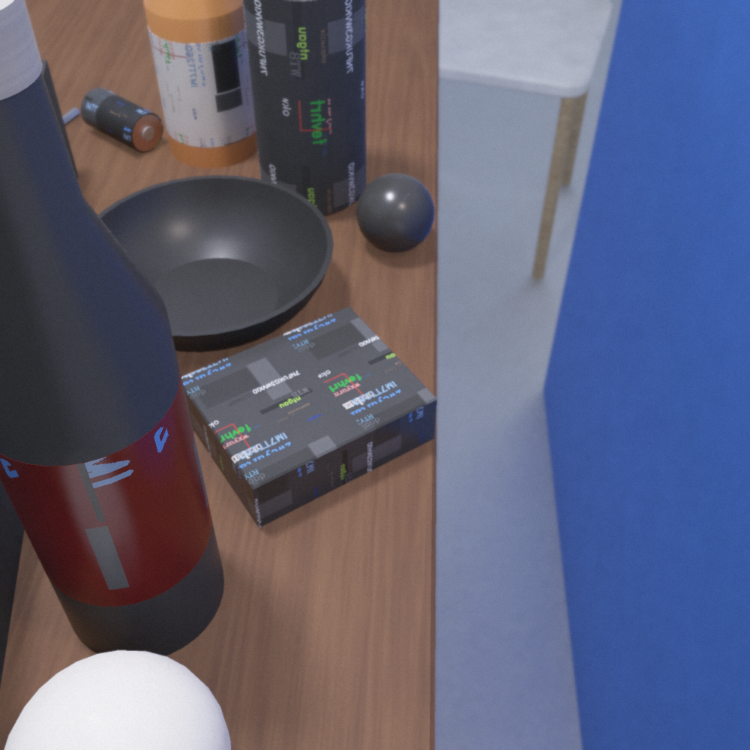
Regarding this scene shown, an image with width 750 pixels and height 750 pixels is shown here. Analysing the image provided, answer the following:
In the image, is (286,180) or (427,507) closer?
(427,507)

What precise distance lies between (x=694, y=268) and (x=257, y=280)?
0.515 meters

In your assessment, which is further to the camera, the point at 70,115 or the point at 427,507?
the point at 70,115

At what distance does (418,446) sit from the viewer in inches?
15.68

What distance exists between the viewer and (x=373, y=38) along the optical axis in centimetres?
68.1

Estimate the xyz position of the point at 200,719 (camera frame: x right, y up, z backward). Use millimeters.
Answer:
(-51, -100, -258)

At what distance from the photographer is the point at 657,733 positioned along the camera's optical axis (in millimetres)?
891

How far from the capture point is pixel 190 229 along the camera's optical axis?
0.486m

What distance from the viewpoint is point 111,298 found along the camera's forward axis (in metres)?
0.227

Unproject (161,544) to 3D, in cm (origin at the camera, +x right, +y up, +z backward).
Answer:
(-6.8, -5.4, -28.5)

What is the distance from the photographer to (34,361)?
221mm

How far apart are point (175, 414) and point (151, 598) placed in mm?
75

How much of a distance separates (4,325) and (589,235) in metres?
1.203

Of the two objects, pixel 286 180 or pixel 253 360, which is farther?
pixel 286 180

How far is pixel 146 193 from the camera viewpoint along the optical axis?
472mm

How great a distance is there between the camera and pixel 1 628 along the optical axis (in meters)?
0.326

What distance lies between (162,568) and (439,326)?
5.156 ft
